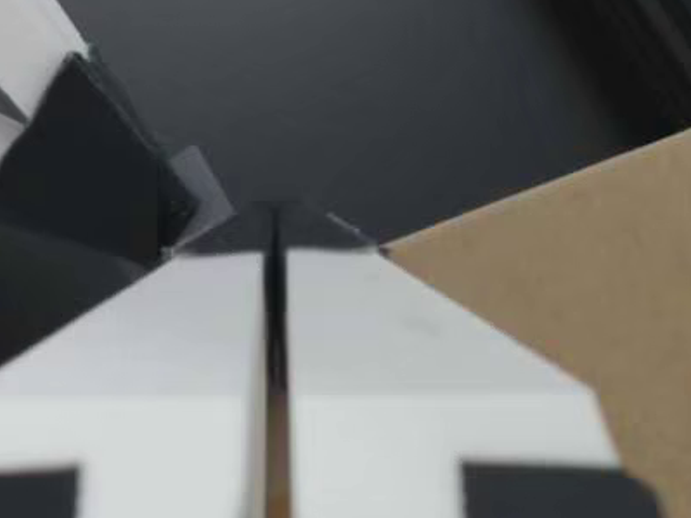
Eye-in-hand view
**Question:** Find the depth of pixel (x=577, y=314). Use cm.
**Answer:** 16.5

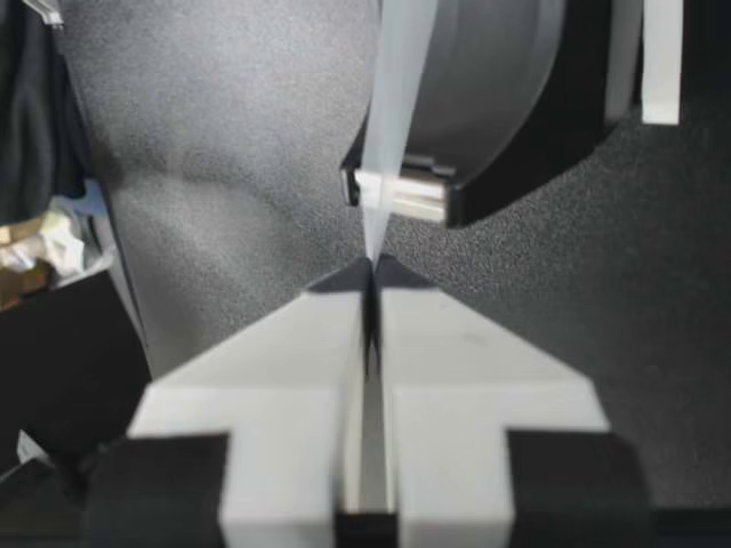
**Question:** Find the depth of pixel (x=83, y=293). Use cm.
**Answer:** 240.1

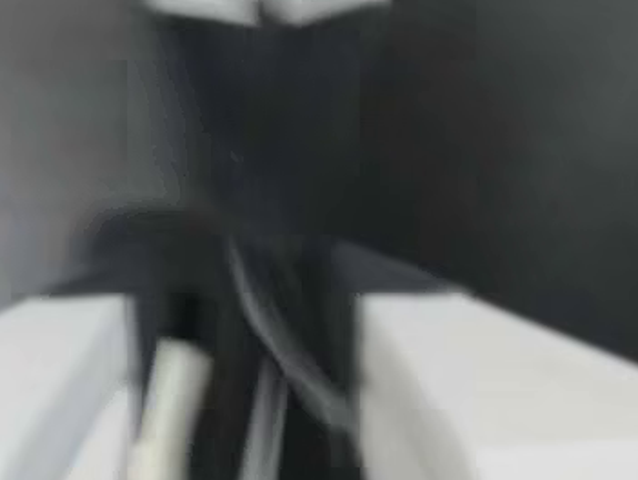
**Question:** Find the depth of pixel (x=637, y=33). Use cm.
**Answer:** 38.8

